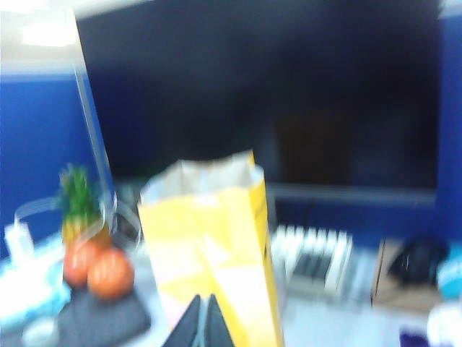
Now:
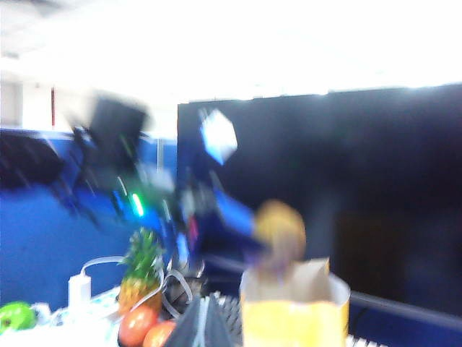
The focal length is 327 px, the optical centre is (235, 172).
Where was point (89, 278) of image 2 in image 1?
[26, 228]
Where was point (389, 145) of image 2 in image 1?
[313, 17]
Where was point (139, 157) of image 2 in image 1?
moved
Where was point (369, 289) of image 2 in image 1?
[310, 181]
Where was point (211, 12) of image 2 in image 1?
out of view
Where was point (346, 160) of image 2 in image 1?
[270, 44]
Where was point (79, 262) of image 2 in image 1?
[12, 213]
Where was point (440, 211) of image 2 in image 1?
[372, 83]
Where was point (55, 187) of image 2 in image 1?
out of view
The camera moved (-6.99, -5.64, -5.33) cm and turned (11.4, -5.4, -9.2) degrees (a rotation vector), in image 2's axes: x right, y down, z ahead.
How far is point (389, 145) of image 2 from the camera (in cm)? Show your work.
Match in image 1: (313, 17)
Lens distortion: small
With the camera's turn undone = (313, 17) rotated by (-11.4, 5.4, 9.2) degrees = (358, 103)
Disparity in y = 103 − 145 = -42 px
Pixels from centre = 103 − 172 = -69 px
Depth = (focal length × move down − pixels from centre × move ahead) ÷ disparity = (327 × (-5.64) − (-69) × (-5.33)) ÷ (-42) = (-1844.28 − 367.77) ÷ (-42) = -2212.05 ÷ (-42) = 52.7 cm
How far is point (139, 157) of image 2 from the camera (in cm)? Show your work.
Match in image 1: it moved, so can't triangulate
Depth by eye ≈ 33.1 cm
